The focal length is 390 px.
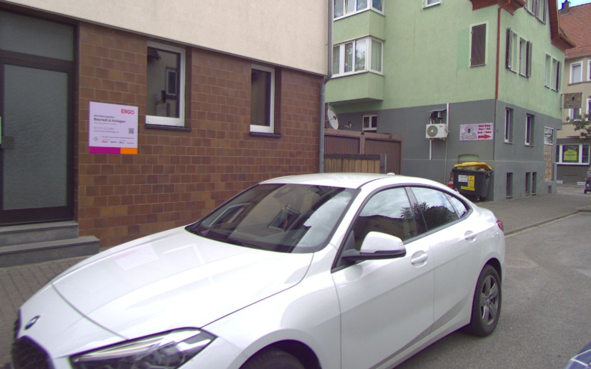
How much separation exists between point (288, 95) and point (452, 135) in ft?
37.7

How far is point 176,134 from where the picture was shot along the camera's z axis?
627cm

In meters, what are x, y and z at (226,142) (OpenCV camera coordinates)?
(-1.26, -0.72, 6.98)

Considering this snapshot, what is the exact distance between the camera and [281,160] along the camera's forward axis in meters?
7.96

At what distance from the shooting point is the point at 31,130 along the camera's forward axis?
5.00 m

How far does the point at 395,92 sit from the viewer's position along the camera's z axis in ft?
62.5

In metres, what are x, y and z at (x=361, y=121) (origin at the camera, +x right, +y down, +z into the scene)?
(3.40, -3.18, 20.48)

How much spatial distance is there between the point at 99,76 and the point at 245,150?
2.81 m

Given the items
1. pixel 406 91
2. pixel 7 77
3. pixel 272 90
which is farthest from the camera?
pixel 406 91

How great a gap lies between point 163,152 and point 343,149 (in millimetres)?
9052

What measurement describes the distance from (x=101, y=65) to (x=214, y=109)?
6.41ft

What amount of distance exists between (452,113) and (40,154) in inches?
628

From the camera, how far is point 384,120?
1952 centimetres

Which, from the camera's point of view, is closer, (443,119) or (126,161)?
(126,161)

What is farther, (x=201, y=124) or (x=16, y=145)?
(x=201, y=124)

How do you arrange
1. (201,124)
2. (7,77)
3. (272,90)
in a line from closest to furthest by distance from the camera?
(7,77)
(201,124)
(272,90)

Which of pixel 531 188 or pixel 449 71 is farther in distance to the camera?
pixel 531 188

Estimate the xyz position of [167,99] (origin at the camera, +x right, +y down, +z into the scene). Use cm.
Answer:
(-232, -148, 693)

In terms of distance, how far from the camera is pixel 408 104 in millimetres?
18590

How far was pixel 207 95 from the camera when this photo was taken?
6651 millimetres

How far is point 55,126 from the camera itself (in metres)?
5.23

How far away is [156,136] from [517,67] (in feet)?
55.8

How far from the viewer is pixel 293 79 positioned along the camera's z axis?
8022 millimetres
